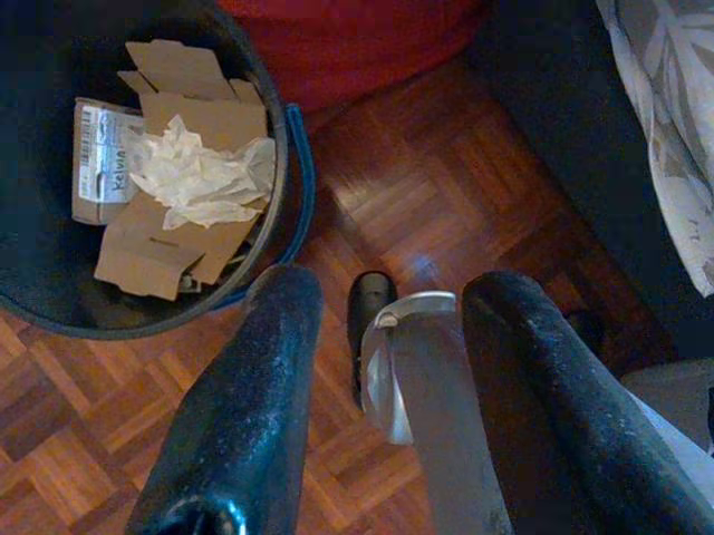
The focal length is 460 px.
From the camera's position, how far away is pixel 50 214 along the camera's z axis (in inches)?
17.33

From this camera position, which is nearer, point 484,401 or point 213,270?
point 484,401

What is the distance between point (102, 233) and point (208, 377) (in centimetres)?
49.1

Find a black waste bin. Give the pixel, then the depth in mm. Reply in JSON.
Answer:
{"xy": [280, 167], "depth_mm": 357}

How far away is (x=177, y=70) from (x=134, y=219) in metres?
0.156

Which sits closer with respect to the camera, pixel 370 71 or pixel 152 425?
pixel 370 71

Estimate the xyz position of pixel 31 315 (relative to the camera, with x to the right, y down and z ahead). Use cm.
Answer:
(-26.0, 3.7, 35.8)

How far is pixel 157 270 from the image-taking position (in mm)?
433

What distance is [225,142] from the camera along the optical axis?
0.444m

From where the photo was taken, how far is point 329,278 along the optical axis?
0.628 m

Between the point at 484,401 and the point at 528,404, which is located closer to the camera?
the point at 528,404

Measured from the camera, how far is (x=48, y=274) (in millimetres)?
406

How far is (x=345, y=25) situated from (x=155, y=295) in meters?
0.318

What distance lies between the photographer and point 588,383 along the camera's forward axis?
0.063 metres

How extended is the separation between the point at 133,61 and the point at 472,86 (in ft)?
1.363

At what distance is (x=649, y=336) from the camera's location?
622 mm

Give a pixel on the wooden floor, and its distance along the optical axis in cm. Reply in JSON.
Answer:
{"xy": [446, 190], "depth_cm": 61.7}

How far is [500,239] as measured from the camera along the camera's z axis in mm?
620

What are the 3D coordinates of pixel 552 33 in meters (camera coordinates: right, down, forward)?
(0.181, -0.217, 0.402)
